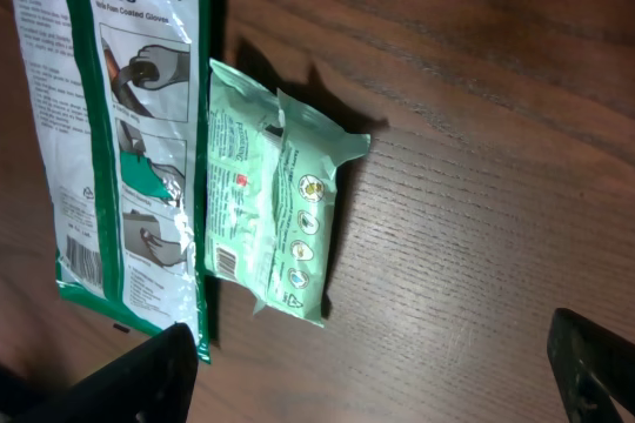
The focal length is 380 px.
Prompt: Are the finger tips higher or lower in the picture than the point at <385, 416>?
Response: Higher

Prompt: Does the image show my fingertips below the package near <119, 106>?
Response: Yes

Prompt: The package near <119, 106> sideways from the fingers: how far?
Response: Left by 5.1 inches

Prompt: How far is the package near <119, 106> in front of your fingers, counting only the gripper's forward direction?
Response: Around 5.2 inches

